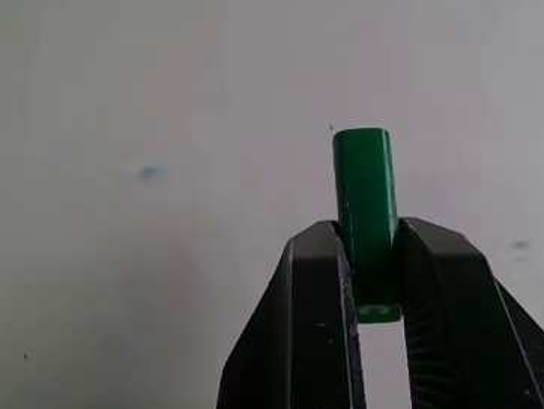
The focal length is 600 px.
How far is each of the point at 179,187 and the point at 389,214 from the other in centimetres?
7.6

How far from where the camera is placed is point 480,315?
0.222 ft

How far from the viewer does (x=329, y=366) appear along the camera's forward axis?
63mm

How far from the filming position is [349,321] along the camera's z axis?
0.225ft

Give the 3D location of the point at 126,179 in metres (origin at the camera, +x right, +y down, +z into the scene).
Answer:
(-0.038, -0.006, 0.156)

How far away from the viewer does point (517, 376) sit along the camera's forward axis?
0.203 feet

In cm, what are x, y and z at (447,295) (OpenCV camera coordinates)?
(2.1, 1.1, 7.0)

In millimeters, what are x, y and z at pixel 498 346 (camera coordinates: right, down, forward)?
(25, 16, 65)

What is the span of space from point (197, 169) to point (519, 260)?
89mm

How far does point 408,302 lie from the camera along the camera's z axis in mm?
88

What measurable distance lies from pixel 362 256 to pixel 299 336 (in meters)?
0.029

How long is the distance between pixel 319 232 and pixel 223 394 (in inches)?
1.36

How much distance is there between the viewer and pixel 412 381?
86 millimetres

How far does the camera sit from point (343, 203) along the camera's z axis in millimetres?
95

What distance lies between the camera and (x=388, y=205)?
0.094 m

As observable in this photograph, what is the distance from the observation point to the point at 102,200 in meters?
0.152
